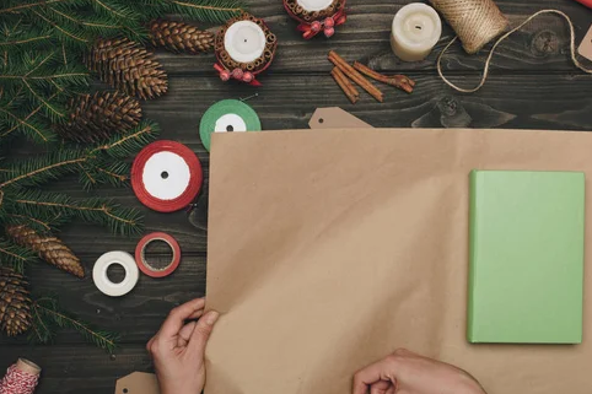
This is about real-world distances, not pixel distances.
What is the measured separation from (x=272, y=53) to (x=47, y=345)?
0.67 metres

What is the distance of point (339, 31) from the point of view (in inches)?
39.2

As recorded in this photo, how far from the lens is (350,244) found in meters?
0.94

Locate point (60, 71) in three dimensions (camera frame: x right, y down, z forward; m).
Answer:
(-0.38, -0.20, 0.89)

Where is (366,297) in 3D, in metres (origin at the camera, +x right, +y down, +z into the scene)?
(0.12, 0.17, 0.93)

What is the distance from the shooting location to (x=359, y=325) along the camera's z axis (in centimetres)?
93

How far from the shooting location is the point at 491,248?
906 mm

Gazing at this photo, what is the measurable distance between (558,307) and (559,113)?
13.8 inches

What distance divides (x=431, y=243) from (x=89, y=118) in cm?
62

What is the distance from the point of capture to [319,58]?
1.00 metres

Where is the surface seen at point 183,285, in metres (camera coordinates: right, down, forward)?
(-0.21, 0.16, 0.99)

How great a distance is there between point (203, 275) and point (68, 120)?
0.36 meters

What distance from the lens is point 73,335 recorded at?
1000mm

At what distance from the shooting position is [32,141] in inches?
39.7

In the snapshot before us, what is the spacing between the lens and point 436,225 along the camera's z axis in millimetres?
931

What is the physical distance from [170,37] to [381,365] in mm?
676

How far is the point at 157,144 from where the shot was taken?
0.98m

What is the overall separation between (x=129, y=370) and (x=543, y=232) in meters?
0.77
